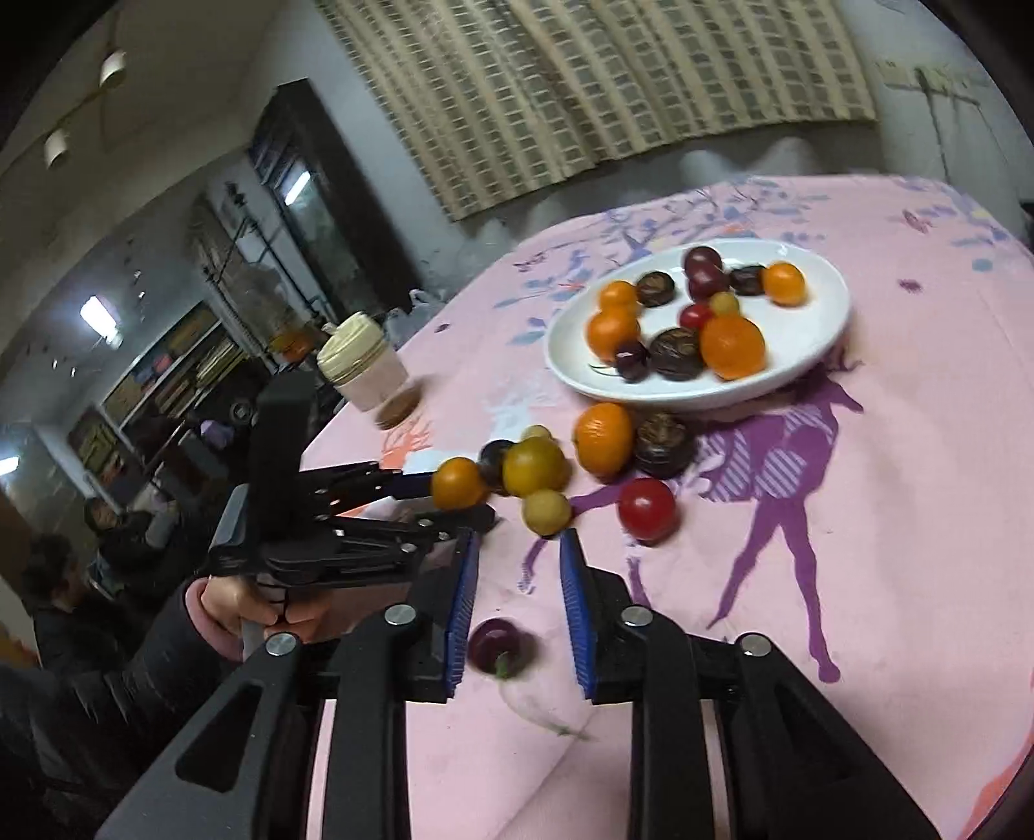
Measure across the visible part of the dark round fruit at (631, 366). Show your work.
Real size ≈ 2.9 cm
Opposite edges: (631, 341), (631, 382)
Apparent size = 382 - 341 = 41 px
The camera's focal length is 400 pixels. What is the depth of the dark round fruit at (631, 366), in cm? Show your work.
Depth = focal length * real size / apparent size = 400 * 2.9 / 41 = 28.3 cm
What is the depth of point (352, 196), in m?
1.33
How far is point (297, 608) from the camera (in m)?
0.20
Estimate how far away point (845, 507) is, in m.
0.14
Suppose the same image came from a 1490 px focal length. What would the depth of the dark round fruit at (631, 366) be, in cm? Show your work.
Depth = focal length * real size / apparent size = 1490 * 2.9 / 41 = 105.4 cm
